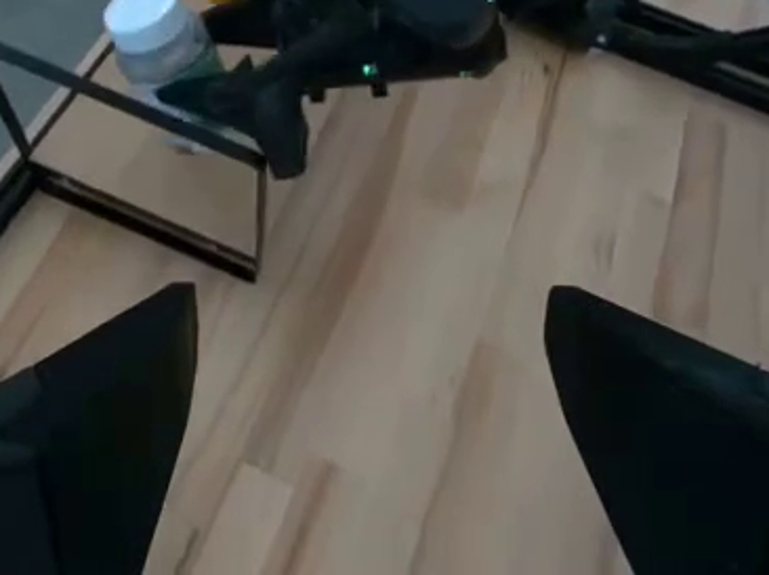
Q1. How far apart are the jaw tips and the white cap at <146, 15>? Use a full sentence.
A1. The gap between the jaw tips and the white cap at <146, 15> is about 0.357 meters.

